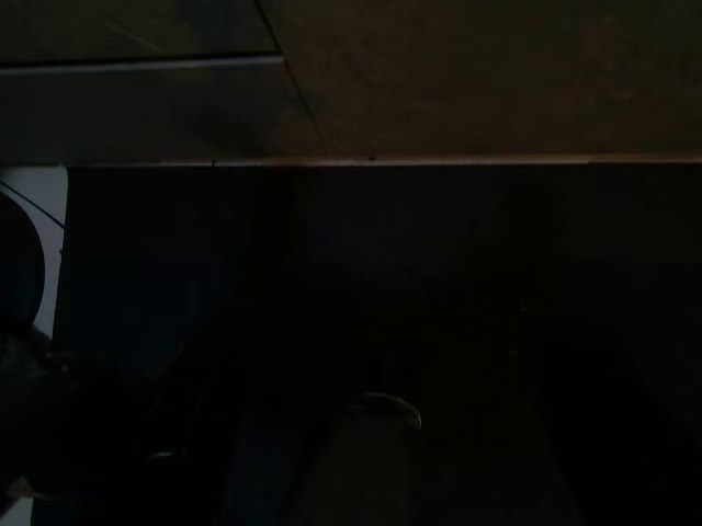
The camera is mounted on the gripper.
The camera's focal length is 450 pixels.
From the viewpoint of this photo, the spot at (199, 147) is 0.58 metres away.
The camera sees the spot at (315, 224) at a depth of 0.66 metres.
Straight-line distance, the spot at (240, 114) to the spot at (329, 29): 0.18 metres.
Between the spot at (199, 147) and the spot at (451, 393), the distance is 0.47 metres.
Along the camera's viewing axis, the spot at (240, 114) is 0.47 metres out.
